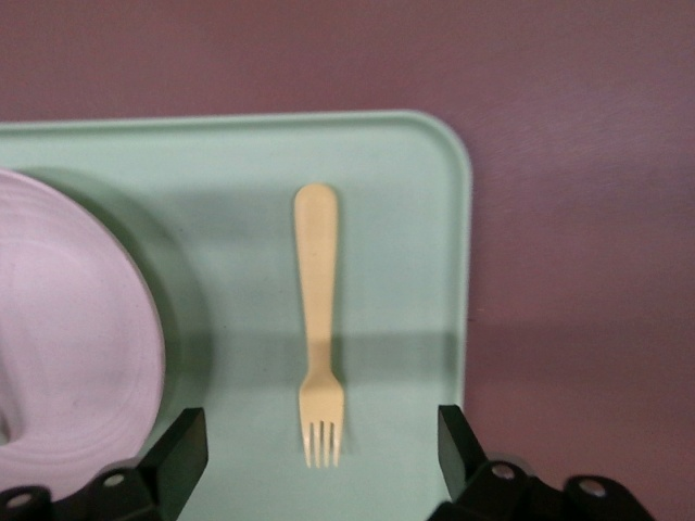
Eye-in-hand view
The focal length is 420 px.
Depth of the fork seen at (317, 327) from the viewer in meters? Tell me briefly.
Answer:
0.233 m or so.
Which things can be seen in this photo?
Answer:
A fork, a pink plate or shallow dish, a pale green tray, a reddish-brown surface and the black gripper fingers are in view.
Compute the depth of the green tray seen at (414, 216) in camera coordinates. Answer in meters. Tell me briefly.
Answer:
0.221 m.
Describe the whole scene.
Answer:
A pale green tray rests on a reddish-brown surface, with a light tan fork lying on it, tines toward the bottom of the photo. A round pink dish is partly visible at the left. Two black gripper fingers reach in from the bottom edge.
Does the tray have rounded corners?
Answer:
Yes, the visible corner is rounded.
